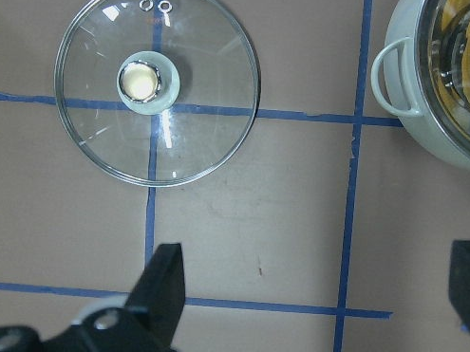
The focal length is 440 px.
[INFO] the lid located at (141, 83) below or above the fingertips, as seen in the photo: above
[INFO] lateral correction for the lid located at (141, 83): left
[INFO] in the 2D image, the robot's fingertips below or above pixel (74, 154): below
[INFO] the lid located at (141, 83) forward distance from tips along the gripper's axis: 12.0 inches
